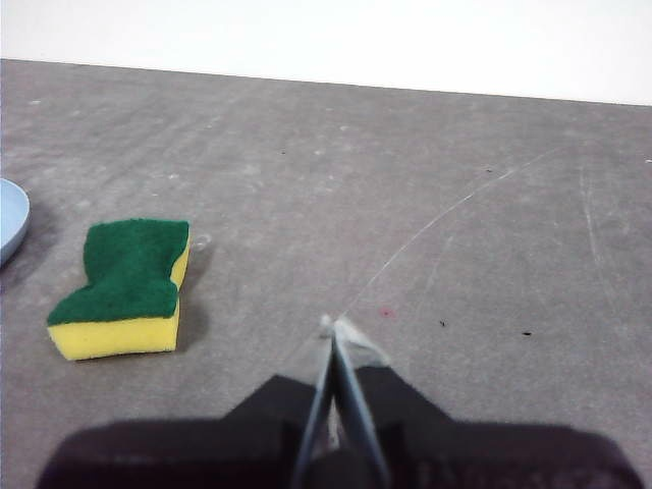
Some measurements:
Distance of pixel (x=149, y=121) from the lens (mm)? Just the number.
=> 582
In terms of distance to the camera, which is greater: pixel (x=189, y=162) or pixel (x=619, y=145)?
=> pixel (x=619, y=145)
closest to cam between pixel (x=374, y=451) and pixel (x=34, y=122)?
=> pixel (x=374, y=451)
